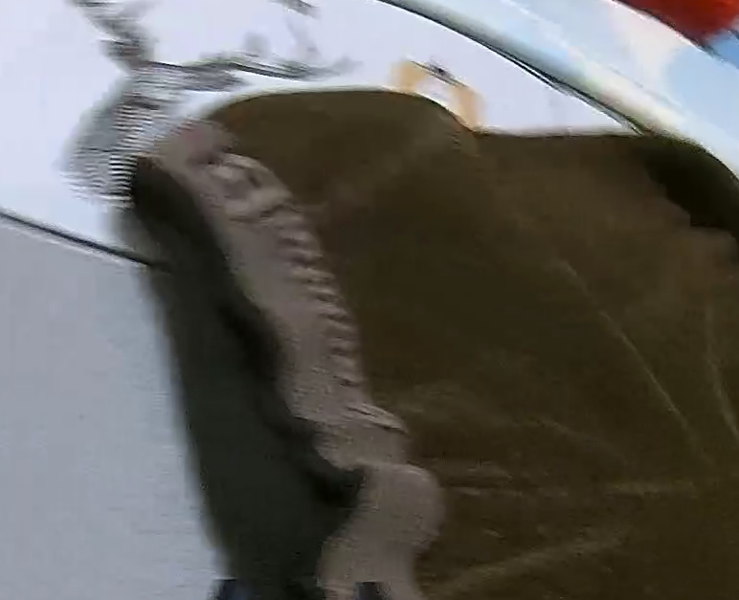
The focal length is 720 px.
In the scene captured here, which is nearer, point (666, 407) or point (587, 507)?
point (587, 507)

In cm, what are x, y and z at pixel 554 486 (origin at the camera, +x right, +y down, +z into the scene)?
(7.7, 7.4, 27.7)

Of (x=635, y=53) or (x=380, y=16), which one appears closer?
(x=380, y=16)

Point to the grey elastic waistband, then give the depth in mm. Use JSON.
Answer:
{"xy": [283, 274], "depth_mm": 281}

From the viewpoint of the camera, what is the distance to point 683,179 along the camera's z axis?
0.469 m

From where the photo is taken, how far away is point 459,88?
0.479 m

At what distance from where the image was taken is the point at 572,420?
0.987 feet

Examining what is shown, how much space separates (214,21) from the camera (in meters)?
0.422

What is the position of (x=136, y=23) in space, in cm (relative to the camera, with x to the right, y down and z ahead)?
(-13.5, -17.2, 39.3)

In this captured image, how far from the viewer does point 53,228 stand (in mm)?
280

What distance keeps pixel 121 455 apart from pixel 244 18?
31.4 centimetres

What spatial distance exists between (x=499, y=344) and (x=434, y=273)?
0.137ft

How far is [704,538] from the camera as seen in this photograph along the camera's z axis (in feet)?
0.948

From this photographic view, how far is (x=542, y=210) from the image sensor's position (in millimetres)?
393

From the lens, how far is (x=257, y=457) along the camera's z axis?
9.65 inches

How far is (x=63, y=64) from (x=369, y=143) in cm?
17.1

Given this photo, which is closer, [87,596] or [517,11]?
[87,596]

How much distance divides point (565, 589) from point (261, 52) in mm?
341
